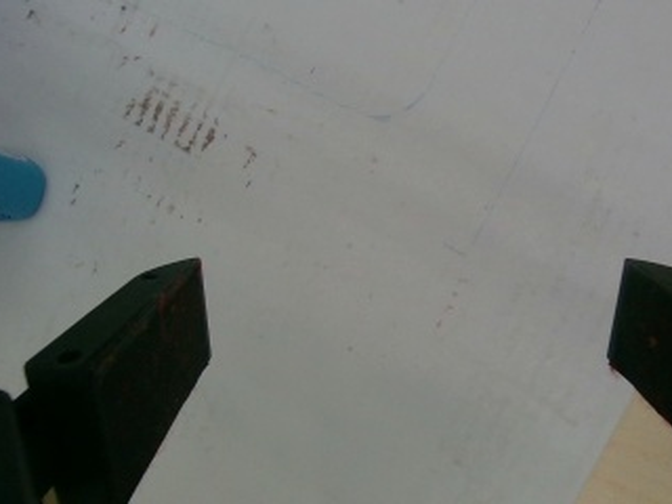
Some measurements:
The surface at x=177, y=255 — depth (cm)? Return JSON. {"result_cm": 37.7}
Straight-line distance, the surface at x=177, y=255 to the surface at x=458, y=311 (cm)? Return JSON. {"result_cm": 22.7}
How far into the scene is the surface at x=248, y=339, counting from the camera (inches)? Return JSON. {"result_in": 14.2}
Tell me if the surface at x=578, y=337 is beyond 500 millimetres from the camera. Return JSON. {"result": false}
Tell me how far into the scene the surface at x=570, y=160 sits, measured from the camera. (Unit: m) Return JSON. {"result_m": 0.329}
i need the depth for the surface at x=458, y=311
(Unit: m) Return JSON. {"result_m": 0.334}
